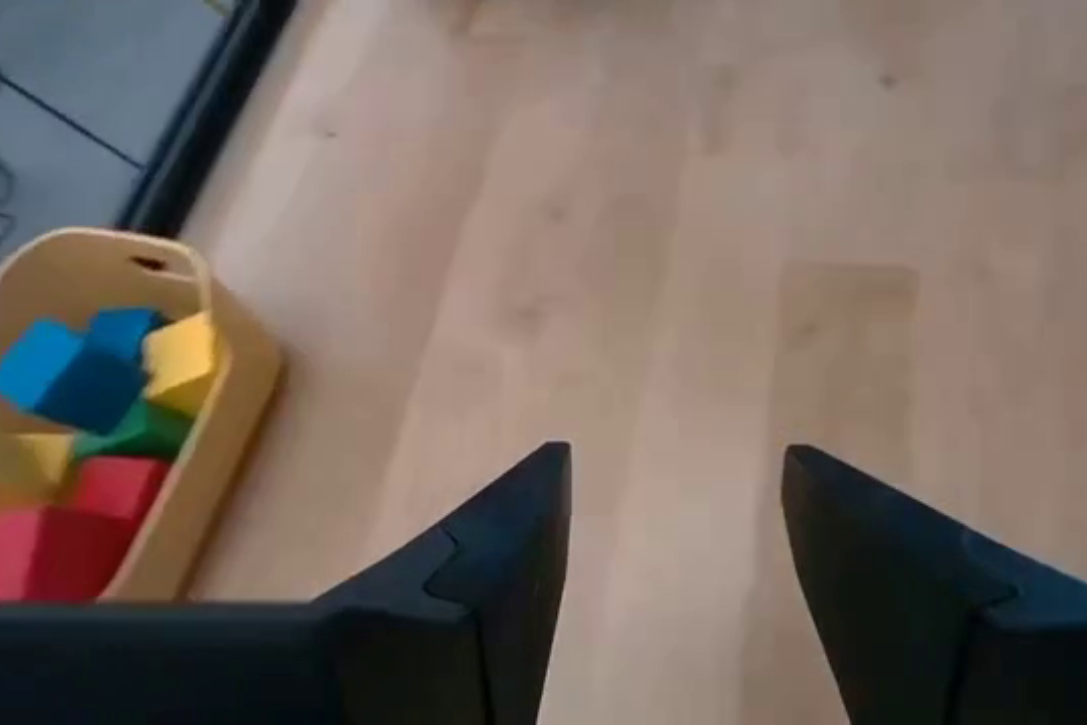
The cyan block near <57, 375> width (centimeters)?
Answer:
3 centimeters
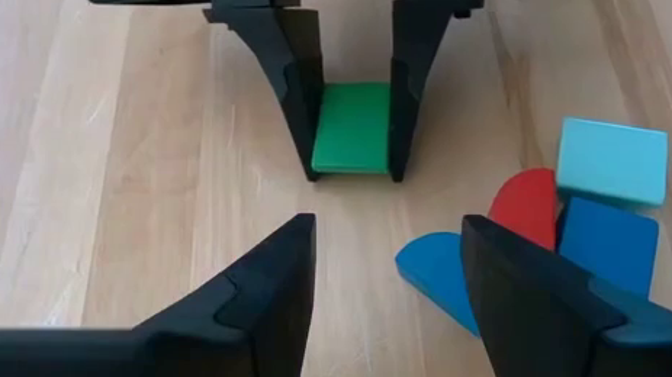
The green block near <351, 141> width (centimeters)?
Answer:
3 centimeters
